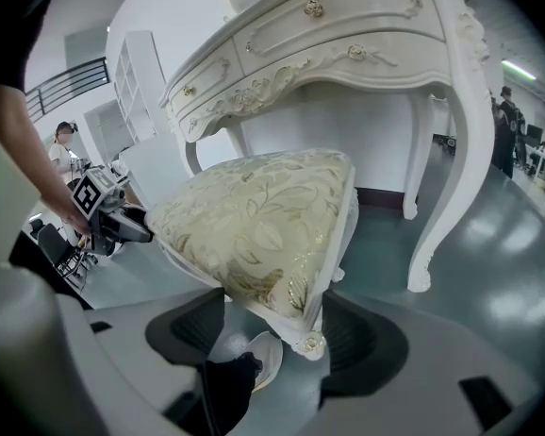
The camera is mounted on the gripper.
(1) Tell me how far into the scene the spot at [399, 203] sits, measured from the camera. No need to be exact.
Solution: About 0.58 meters
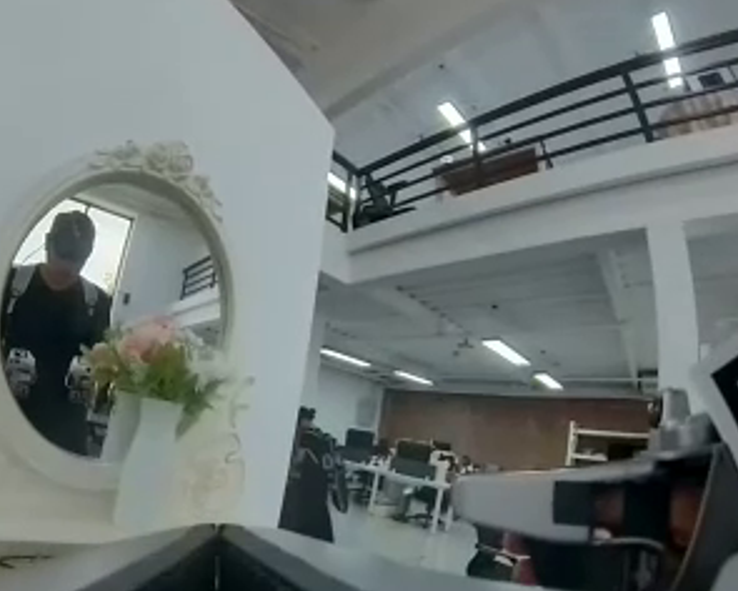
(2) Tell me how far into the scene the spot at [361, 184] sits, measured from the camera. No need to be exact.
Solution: About 4.08 meters
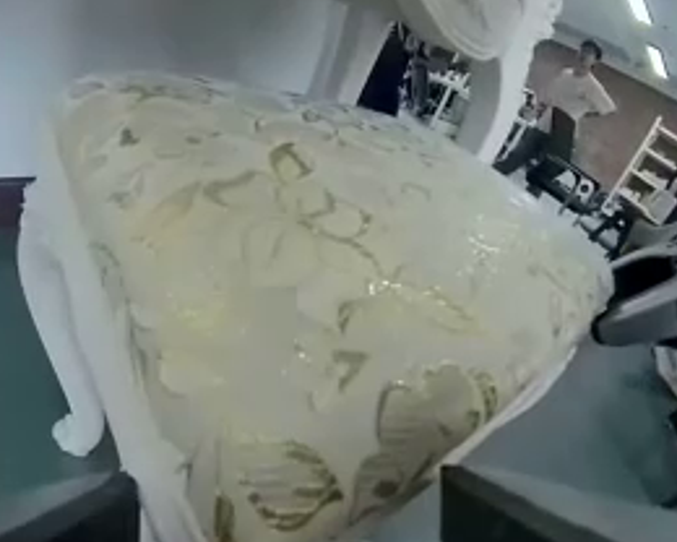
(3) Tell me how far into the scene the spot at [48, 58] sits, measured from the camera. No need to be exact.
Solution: About 0.48 meters
